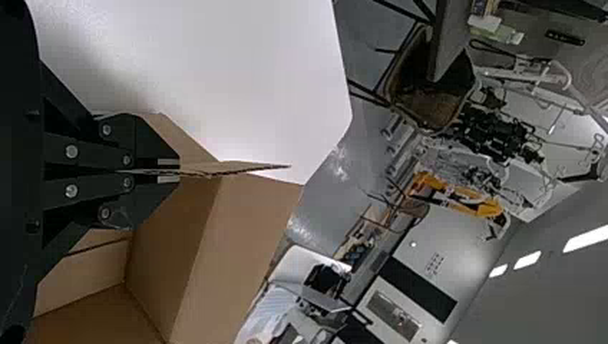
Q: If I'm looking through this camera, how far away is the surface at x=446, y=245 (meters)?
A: About 8.522 m
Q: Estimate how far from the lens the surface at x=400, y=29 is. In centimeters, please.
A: About 245.8 cm
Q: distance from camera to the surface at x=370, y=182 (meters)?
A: About 4.014 m
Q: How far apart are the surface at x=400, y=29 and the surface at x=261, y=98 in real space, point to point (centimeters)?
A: About 243.0 cm
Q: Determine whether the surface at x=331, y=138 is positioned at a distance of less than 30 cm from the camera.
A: No
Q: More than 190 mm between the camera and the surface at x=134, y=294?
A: Yes
